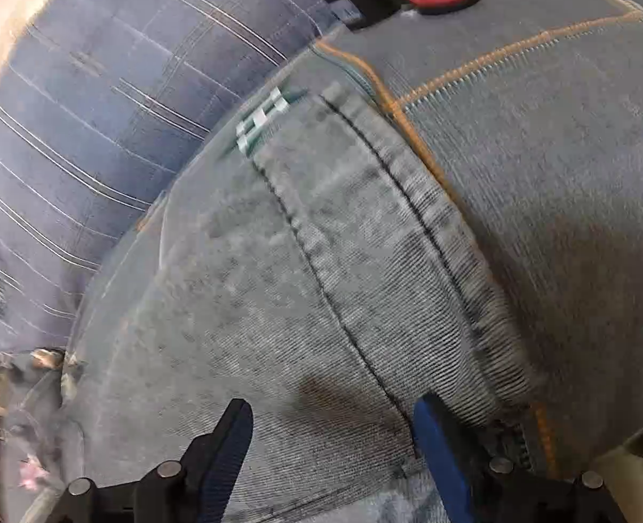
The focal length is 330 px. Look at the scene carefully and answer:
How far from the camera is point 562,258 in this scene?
8.9 centimetres

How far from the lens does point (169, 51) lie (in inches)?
15.30

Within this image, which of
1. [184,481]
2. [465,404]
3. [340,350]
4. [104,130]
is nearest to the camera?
[184,481]

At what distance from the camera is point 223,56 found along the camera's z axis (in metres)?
0.41

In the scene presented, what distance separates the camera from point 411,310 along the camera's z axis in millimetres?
115

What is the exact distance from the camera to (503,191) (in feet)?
0.37

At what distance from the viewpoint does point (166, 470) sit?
0.211 ft

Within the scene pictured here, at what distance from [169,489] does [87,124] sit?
57.9 centimetres

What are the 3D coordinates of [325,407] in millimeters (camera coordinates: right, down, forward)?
(1, 57, 121)

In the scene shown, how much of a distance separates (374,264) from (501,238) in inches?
2.00

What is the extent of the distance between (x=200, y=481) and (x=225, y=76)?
0.51 meters

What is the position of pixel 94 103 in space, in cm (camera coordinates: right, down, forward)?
(-36.6, -27.5, 39.8)

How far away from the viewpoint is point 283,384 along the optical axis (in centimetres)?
13.7

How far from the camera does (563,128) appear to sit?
0.11 metres

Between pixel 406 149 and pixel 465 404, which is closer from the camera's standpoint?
pixel 465 404

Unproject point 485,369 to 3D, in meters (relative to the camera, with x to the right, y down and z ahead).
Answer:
(0.051, 0.032, 0.090)

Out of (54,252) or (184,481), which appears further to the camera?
(54,252)

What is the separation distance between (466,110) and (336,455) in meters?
0.17

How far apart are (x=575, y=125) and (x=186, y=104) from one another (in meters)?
0.50

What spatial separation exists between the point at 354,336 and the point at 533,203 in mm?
88

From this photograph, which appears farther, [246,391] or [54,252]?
[54,252]

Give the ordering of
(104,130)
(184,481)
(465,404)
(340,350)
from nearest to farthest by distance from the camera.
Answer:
1. (184,481)
2. (465,404)
3. (340,350)
4. (104,130)

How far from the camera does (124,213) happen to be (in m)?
0.51
